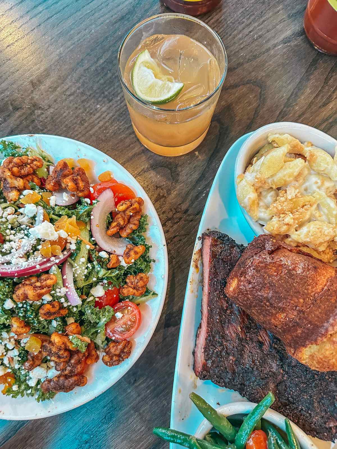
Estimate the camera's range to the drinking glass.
30.4 cm.
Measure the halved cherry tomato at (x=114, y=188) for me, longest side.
3.5 cm.
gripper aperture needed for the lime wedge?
2.4 cm.
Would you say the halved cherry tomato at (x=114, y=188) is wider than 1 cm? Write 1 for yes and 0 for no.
1
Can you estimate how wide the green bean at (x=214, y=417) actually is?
0.9 cm.
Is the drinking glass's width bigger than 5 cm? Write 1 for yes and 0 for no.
1
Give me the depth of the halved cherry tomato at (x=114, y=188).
34.0 cm.
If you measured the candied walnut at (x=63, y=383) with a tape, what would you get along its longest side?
3.7 cm.
